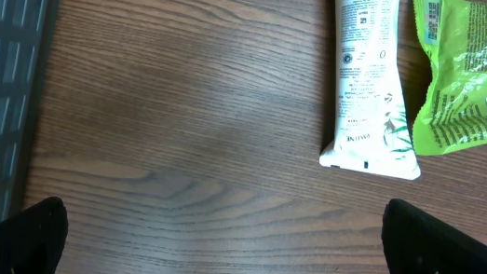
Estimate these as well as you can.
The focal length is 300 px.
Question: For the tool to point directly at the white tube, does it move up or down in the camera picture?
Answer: up

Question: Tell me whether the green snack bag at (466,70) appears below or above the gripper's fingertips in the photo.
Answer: Above.

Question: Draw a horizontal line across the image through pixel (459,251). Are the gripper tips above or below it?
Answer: Above.

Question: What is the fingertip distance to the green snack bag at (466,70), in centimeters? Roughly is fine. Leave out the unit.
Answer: 26

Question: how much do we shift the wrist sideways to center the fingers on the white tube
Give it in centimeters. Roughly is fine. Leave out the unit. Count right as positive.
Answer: 11

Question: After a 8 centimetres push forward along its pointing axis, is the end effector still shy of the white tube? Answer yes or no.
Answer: Yes.

